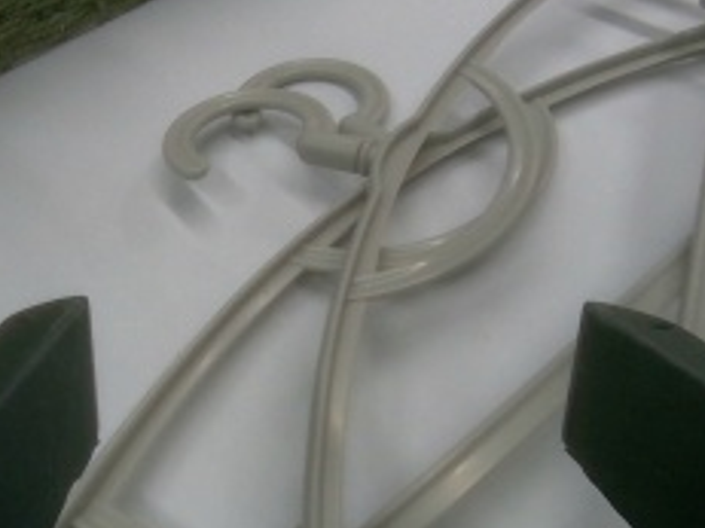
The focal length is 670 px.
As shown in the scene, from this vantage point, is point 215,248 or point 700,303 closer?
point 700,303

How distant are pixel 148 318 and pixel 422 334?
90 mm

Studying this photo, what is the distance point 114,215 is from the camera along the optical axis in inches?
9.69

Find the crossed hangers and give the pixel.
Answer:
(389, 276)

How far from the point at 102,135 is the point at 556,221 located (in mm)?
185

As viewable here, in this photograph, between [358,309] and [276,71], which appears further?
[276,71]

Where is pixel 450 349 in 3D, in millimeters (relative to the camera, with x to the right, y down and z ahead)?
(29, 26, 208)

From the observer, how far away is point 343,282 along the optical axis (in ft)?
0.687

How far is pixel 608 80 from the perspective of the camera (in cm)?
28.3

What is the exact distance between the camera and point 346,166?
0.247 meters

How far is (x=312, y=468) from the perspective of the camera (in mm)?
163

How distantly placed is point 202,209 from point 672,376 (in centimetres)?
19.3

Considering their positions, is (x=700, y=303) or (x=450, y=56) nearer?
(x=700, y=303)

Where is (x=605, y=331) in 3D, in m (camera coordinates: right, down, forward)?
(0.034, 0.009, 0.094)

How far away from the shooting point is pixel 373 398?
0.648 ft

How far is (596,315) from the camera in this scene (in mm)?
97

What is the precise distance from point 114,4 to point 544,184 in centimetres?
23.0

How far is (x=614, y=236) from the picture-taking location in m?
0.236
